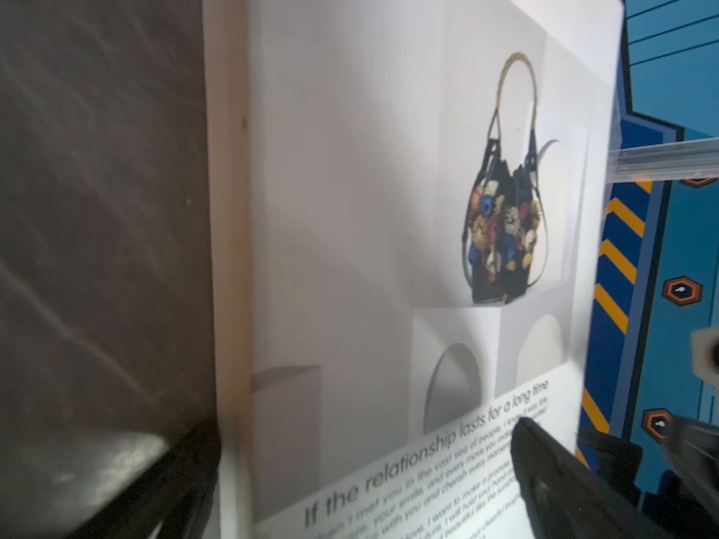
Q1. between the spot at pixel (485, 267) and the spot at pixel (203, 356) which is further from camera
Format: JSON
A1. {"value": "spot at pixel (485, 267)"}

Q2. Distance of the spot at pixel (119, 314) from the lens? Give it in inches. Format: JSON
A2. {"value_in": 3.1}

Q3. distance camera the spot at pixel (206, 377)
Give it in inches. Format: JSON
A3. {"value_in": 3.8}

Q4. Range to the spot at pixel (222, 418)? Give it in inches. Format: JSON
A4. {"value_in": 3.9}

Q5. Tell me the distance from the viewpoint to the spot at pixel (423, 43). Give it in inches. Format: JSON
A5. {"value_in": 3.6}

